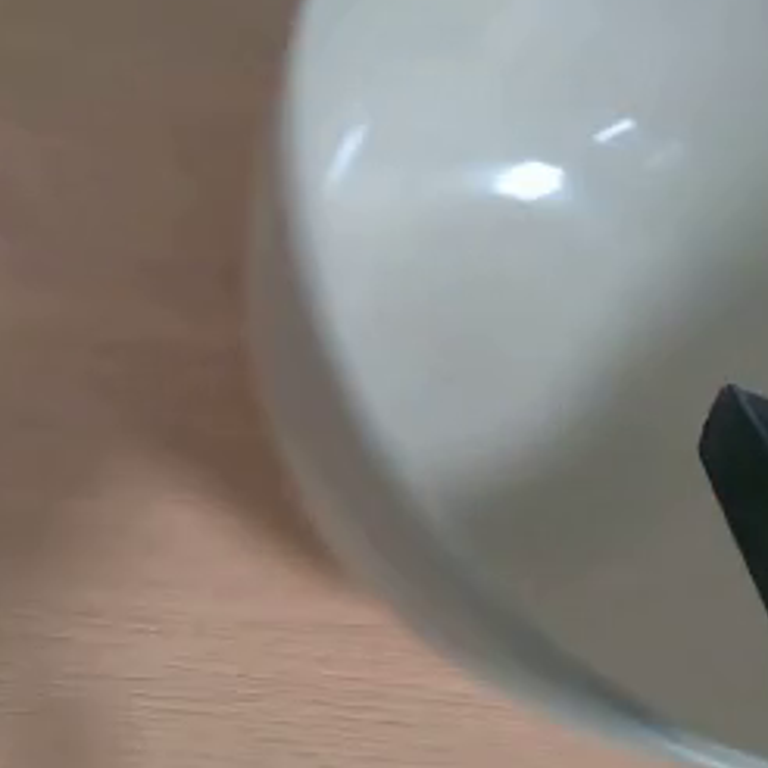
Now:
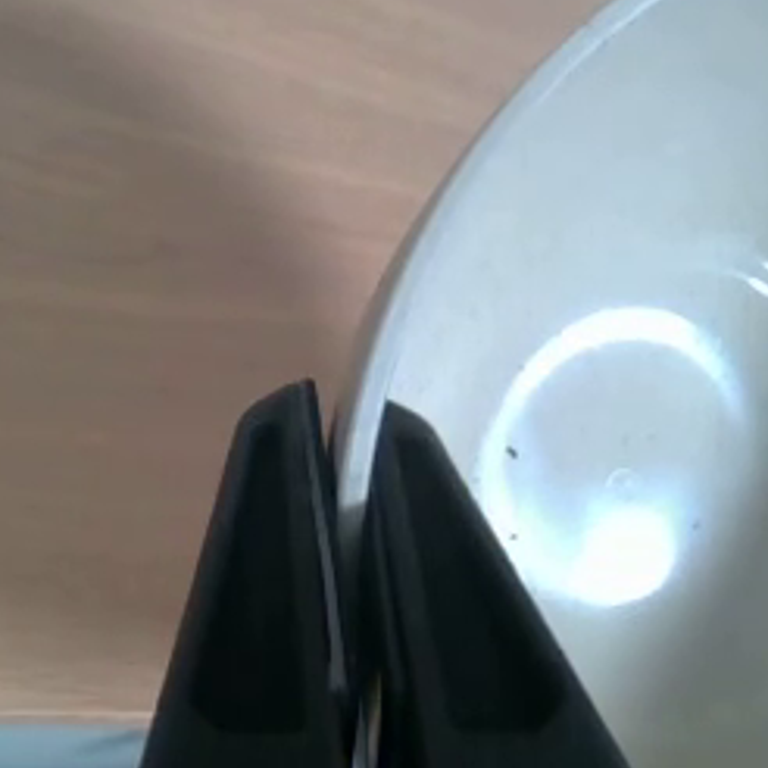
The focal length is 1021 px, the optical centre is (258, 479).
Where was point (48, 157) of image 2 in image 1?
[122, 125]
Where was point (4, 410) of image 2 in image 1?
[46, 459]
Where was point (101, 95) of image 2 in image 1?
[193, 44]
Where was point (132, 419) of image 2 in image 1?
[208, 473]
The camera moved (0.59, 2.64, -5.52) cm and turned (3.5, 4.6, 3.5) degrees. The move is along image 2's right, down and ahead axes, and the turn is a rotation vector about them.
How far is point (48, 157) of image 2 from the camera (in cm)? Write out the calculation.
Same point in image 1: (122, 125)
Lens distortion: small
With the camera's turn undone = (122, 125) rotated by (-3.5, -4.6, -3.5) degrees = (21, 200)
Shift in y = 200 - 157 = 43 px
Pixels from centre = 200 - 479 = -279 px
Depth = (focal length * move down - pixels from centre * move ahead) / shift = (1021 * 2.64 - (-279) * (-5.52)) / 43 = (2695.44 - 1540.08) / 43 = 1155.36 / 43 = 26.9 cm
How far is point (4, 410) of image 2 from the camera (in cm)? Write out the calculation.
Same point in image 1: (46, 459)
Lens distortion: small
With the camera's turn undone = (46, 459) rotated by (-3.5, -4.6, -3.5) degrees = (-40, 537)
Shift in y = 537 - 410 = 127 px
Pixels from centre = 537 - 479 = 58 px
Depth = (focal length * move down - pixels from centre * move ahead) / shift = (1021 * 2.64 - 58 * (-5.52)) / 127 = (2695.44 - (-320.16)) / 127 = 3015.6 / 127 = 23.7 cm
